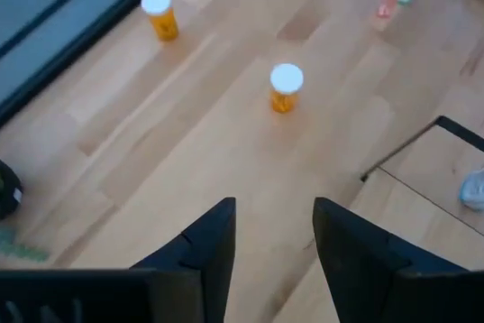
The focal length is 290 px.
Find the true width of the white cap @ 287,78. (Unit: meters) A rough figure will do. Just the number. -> 0.04
